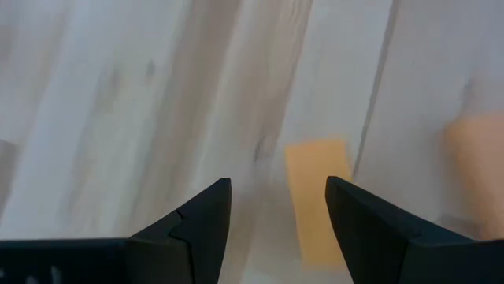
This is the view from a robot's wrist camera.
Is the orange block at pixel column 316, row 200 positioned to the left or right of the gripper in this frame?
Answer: right
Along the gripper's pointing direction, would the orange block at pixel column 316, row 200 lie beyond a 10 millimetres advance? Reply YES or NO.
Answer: YES
